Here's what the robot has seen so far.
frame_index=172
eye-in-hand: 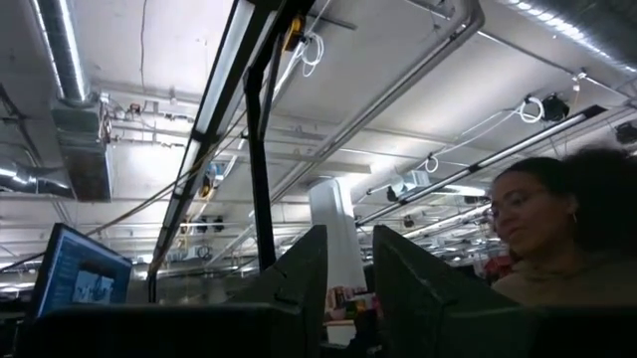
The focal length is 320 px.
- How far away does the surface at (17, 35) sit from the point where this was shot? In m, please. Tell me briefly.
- Approximately 1.78 m.
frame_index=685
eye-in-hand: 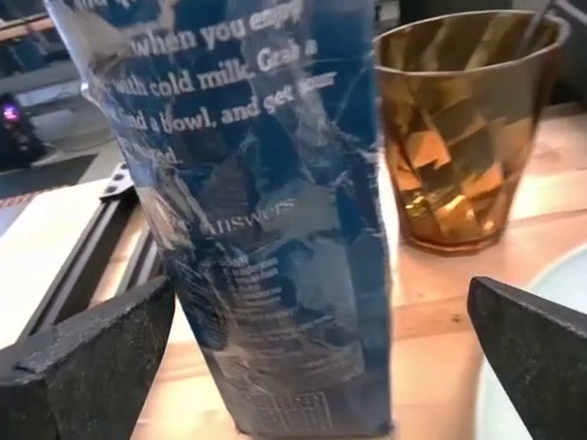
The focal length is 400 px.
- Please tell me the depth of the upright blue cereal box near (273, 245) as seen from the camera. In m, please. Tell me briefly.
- Estimated at 0.10 m.
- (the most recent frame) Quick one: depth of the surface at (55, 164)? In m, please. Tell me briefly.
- Roughly 2.43 m from the viewpoint.
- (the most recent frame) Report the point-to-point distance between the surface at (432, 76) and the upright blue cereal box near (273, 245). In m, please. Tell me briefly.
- About 0.12 m, straight-line.
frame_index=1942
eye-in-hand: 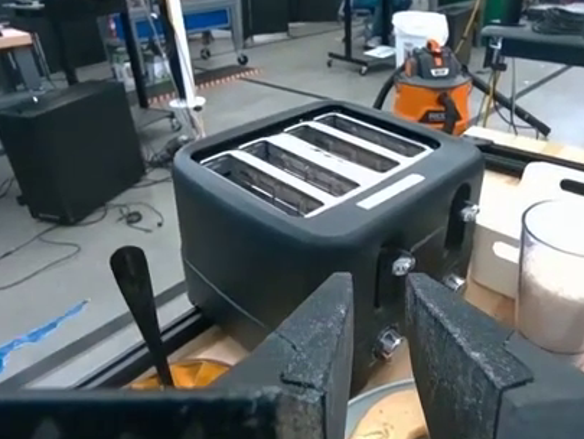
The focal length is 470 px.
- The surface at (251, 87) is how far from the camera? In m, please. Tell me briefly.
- Maybe 4.17 m.
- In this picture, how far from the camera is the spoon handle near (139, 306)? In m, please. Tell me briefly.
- The spoon handle near (139, 306) sits about 0.28 m away.
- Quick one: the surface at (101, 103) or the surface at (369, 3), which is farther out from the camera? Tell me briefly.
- The more distant is the surface at (369, 3).
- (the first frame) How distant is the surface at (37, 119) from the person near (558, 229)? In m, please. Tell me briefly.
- The distance is about 3.13 m.
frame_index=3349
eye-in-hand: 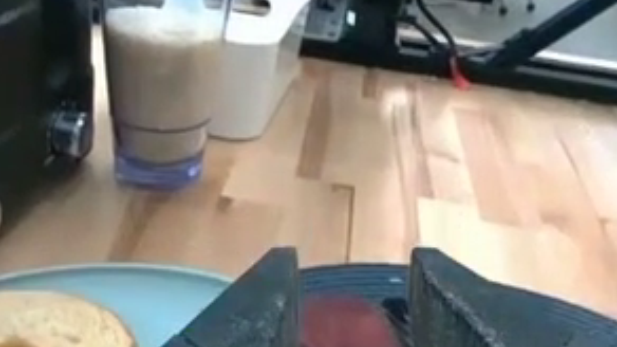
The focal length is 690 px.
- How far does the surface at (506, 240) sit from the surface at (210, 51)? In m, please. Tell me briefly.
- About 0.22 m, straight-line.
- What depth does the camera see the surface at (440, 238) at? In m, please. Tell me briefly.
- The depth is 0.44 m.
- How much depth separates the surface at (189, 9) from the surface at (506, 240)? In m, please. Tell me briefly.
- The surface at (506, 240) is 0.06 m farther back.
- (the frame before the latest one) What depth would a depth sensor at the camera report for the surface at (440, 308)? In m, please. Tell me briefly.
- It's 0.08 m away.
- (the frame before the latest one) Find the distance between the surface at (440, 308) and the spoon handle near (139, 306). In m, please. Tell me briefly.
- Best guess: 0.23 m.
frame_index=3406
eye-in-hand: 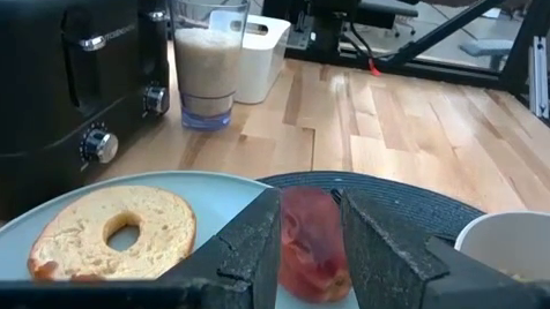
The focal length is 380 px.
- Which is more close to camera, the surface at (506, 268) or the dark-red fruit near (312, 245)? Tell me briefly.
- The dark-red fruit near (312, 245) is closest.
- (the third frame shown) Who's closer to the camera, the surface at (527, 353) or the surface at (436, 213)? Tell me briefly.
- The surface at (527, 353) is the nearer one.
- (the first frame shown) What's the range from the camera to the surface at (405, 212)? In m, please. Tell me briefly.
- 4.66 m from the camera.
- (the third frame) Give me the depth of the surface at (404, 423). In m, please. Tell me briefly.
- Close to 0.34 m.
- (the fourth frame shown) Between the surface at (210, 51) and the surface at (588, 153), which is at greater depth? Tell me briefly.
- The surface at (588, 153) is farther.
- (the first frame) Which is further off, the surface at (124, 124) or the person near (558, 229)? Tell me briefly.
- That would be the surface at (124, 124).
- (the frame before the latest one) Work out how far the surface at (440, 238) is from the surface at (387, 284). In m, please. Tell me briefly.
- The distance is about 0.08 m.
